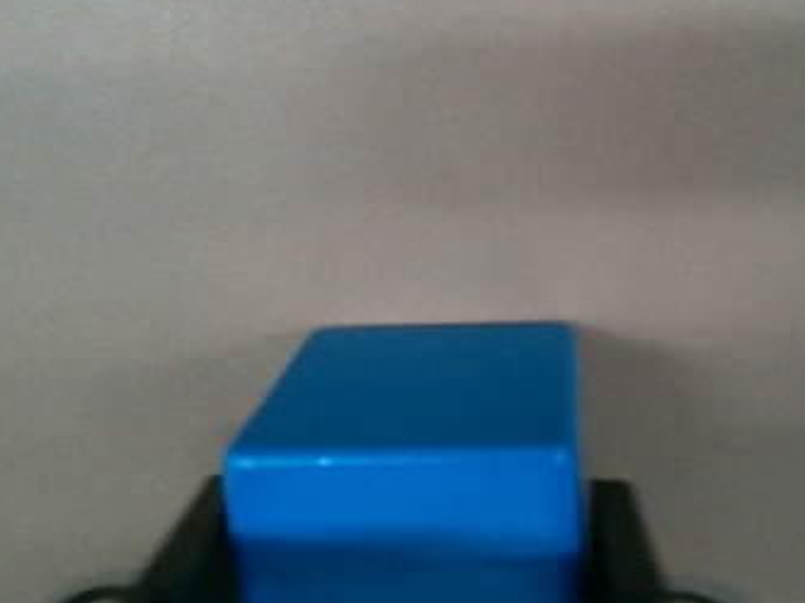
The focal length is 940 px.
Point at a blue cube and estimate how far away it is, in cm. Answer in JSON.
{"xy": [408, 560], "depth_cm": 12.8}
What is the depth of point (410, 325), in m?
0.172
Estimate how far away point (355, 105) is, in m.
0.164
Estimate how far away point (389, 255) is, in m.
0.169
